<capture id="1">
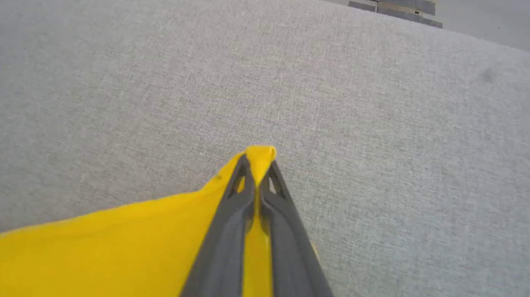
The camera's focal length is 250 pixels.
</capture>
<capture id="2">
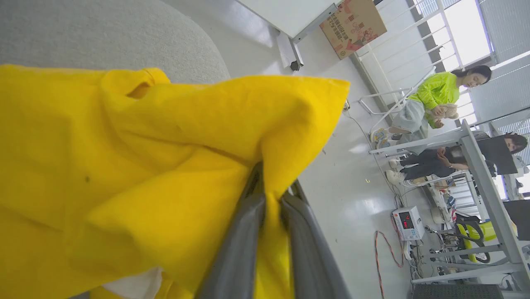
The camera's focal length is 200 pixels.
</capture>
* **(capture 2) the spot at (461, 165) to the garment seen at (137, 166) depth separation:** 178.0 cm
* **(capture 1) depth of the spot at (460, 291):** 13.7 cm
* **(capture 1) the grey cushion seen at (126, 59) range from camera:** 17.0 cm
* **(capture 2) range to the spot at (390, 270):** 150.2 cm
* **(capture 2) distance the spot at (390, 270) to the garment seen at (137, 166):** 194.1 cm
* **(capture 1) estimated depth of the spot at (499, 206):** 15.3 cm
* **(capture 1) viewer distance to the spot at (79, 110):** 15.4 cm
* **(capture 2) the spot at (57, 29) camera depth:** 14.2 cm
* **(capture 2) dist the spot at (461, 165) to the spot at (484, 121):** 156.9 cm
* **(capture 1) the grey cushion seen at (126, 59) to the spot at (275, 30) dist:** 11.4 cm
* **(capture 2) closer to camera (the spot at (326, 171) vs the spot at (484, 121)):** the spot at (326, 171)
